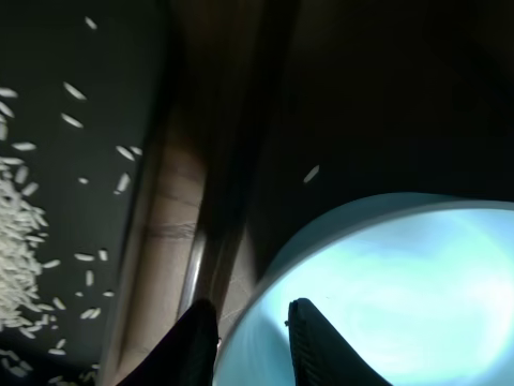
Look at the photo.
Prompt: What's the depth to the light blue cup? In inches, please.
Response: 5 inches

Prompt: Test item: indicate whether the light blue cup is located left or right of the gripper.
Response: Right

